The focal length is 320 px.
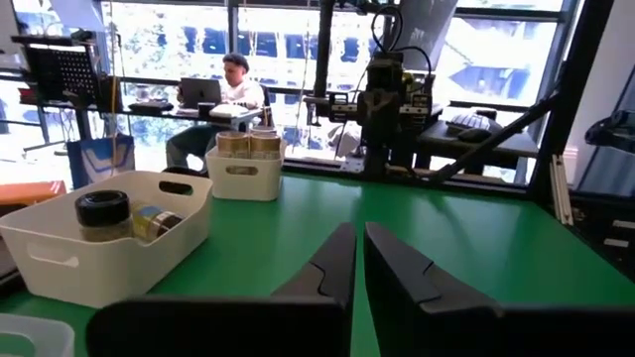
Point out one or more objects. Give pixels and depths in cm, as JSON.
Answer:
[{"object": "person", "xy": [233, 83], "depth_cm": 273.3}]

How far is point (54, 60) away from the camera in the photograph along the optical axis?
6.826 feet

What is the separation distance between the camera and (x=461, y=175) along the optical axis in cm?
80.3

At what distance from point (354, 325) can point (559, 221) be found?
0.521 meters

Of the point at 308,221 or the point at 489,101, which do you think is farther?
the point at 489,101

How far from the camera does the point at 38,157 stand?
3.215 metres

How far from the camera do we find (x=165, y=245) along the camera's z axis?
35.9cm

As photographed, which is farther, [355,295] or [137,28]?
[137,28]

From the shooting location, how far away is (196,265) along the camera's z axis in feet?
1.318

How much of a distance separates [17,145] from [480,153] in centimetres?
431.3

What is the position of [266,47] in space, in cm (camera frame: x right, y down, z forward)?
(-54.7, -136.2, 324.4)

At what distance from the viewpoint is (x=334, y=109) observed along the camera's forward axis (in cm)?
60.4

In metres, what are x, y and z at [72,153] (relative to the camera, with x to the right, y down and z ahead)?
(-1.935, -0.221, 2.484)

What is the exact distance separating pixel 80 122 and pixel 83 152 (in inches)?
12.15

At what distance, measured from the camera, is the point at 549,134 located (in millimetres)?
662

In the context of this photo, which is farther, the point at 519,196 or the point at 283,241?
the point at 519,196

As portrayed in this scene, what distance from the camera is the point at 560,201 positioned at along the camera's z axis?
63.0cm

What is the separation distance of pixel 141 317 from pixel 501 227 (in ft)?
2.078
